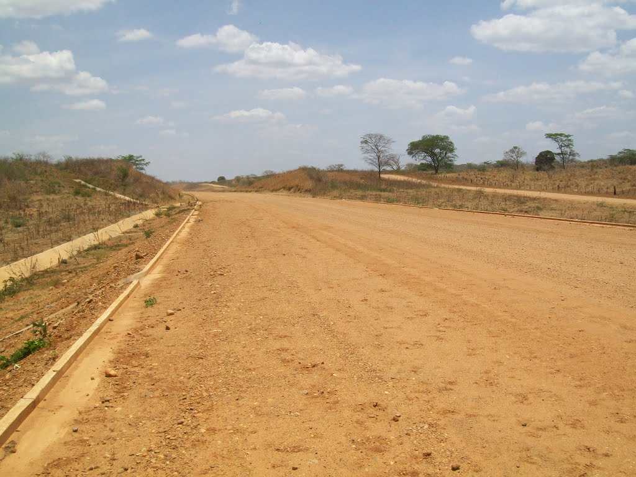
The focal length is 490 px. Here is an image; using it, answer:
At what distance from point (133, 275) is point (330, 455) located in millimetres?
7874

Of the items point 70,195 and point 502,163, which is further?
point 502,163

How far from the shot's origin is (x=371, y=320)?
6668mm

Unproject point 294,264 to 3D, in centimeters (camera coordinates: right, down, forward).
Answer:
(-52, 57, 1055)

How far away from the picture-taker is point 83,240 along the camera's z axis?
757 inches

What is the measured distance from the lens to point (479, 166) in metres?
65.8

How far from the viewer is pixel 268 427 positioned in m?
4.11

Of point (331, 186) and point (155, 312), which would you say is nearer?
point (155, 312)

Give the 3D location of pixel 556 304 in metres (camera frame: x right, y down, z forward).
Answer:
(3.41, 0.94, 6.94)

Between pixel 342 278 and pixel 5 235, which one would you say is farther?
pixel 5 235

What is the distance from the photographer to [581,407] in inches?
164

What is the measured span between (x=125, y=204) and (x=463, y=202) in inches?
831

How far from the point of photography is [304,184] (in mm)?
50281

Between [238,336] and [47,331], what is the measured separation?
3782 mm

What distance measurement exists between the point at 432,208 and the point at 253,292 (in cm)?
1648

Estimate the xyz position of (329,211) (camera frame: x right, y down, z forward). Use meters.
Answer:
(0.56, -1.31, 23.52)

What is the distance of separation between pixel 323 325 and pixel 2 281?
12.0 meters

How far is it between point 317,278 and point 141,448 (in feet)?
18.2

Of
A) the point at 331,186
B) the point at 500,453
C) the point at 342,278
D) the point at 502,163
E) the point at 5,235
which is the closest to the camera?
the point at 500,453

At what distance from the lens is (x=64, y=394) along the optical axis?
4.93 m

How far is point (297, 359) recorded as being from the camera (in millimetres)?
5492

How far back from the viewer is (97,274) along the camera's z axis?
492 inches

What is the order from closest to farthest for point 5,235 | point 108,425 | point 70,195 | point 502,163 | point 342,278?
point 108,425 < point 342,278 < point 5,235 < point 70,195 < point 502,163
